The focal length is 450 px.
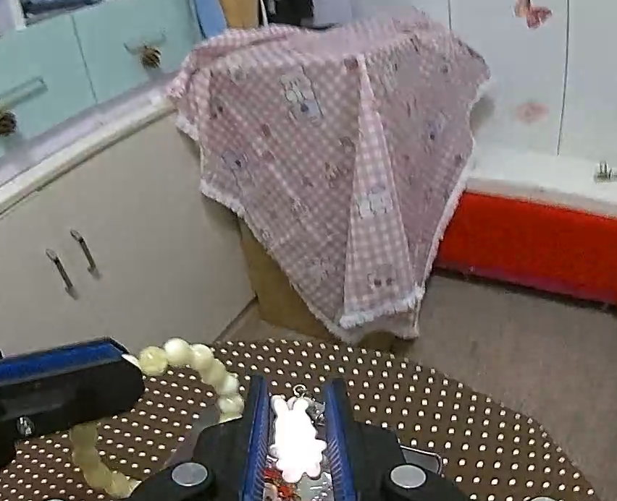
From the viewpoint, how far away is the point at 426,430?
0.937 feet

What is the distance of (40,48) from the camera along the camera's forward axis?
738 millimetres

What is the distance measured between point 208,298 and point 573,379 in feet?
3.442

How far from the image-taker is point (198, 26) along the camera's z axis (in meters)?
1.082

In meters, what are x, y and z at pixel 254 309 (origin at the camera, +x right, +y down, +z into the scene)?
(-0.173, 0.190, 1.426)

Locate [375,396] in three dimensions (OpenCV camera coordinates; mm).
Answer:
(51, 109, 321)

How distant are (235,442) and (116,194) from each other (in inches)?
35.90

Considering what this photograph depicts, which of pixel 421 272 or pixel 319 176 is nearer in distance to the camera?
pixel 319 176

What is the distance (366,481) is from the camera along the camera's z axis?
0.077m

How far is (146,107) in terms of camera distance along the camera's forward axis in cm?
97.4

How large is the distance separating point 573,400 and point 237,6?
1.391m

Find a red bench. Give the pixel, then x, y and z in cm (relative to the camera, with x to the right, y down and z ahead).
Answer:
(548, 236), at (69.5, -5.1, 116.6)

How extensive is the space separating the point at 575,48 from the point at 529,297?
82.8 cm

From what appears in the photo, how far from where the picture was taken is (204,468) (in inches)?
2.98

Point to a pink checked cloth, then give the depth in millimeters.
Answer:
(339, 156), 916 millimeters

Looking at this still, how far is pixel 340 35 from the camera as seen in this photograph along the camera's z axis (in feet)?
3.523

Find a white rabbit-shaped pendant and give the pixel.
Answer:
[295,438]

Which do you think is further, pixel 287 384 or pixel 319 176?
pixel 319 176

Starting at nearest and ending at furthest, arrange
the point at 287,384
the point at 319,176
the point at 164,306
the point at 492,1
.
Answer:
the point at 287,384 → the point at 319,176 → the point at 164,306 → the point at 492,1

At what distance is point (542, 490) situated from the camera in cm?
22.9
